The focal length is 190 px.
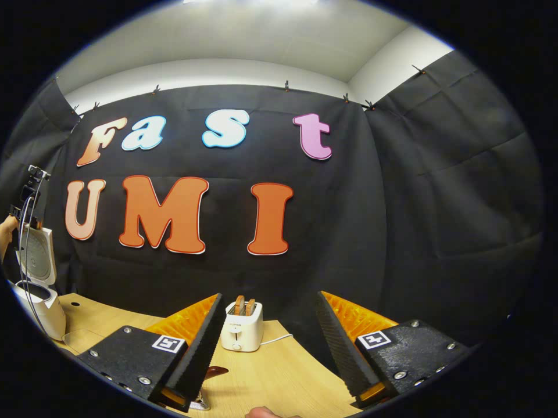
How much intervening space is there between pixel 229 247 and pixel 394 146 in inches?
37.82

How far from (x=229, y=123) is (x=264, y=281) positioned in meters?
0.782

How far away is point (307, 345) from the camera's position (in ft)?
2.144

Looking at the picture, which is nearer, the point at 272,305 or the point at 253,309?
the point at 253,309

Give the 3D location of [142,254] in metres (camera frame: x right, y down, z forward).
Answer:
(-0.531, 0.200, 0.565)

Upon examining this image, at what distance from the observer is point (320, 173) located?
78.8cm

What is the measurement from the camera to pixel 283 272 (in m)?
0.713

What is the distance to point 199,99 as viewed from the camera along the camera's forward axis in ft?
2.504

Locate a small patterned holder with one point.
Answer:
[198,402]

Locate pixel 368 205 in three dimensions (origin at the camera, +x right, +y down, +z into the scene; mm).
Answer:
(402, -18, 773)

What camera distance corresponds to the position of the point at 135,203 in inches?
22.75

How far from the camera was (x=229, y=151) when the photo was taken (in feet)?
2.339

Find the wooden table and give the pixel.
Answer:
(276, 371)

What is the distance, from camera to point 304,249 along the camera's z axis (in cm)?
73.5

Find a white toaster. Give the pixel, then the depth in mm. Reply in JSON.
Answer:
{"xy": [241, 326], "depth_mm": 450}

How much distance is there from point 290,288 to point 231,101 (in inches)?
40.99

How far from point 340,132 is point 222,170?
2.123 ft

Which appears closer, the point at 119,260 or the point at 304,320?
the point at 119,260

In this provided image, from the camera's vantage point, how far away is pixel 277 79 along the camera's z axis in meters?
1.042

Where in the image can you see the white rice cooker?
(45, 306)
